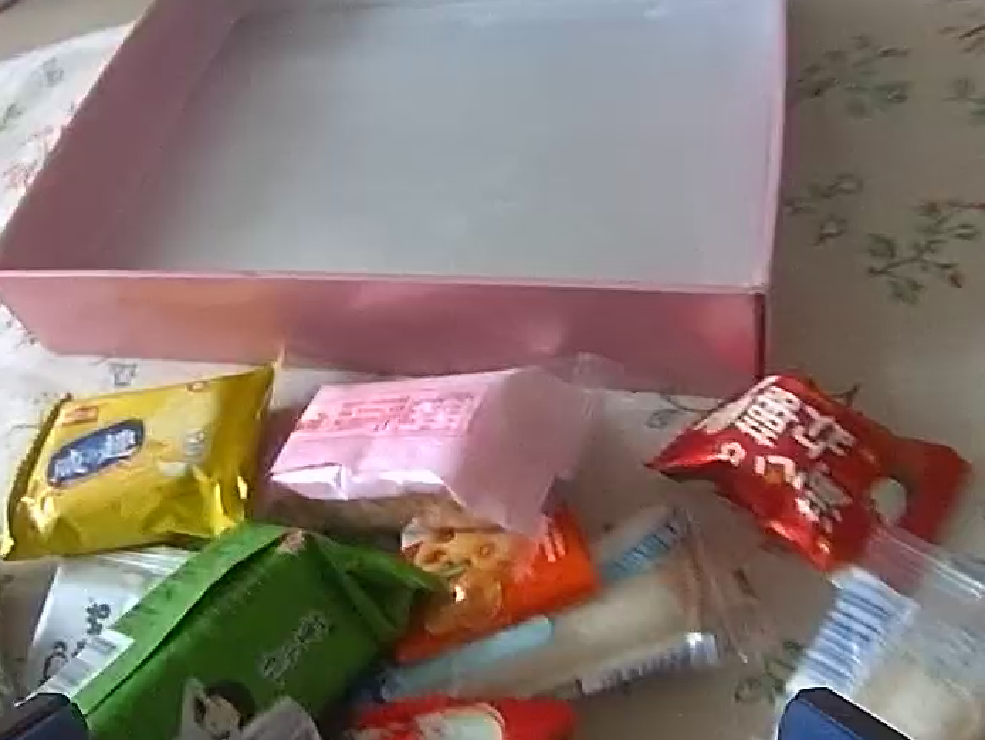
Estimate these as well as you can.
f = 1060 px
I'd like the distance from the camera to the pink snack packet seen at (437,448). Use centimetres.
It's about 24.1 centimetres away.

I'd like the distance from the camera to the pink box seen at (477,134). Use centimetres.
It's about 37.0 centimetres away.

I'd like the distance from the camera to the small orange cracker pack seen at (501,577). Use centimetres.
It's about 24.6 centimetres away.

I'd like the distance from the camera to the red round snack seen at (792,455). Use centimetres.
It's about 23.7 centimetres away.

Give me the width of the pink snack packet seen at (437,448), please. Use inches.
I'd estimate 1.4 inches.

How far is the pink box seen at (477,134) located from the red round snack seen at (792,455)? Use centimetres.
Just about 18.7 centimetres.

